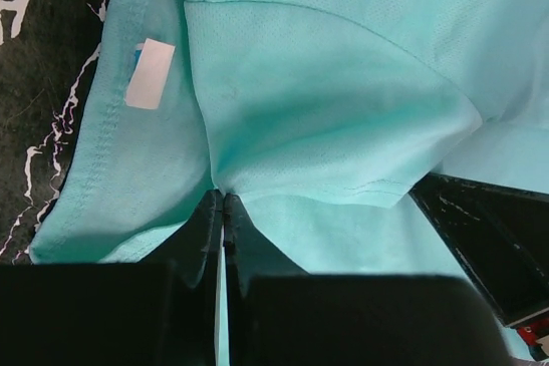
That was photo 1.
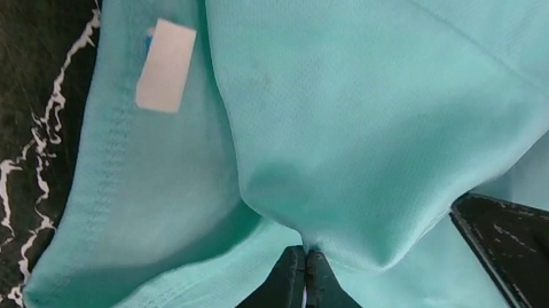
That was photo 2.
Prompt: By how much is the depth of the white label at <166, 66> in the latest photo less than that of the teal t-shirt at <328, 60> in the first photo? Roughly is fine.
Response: 0.03 m

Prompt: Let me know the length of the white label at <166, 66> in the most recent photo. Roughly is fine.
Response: 0.03 m

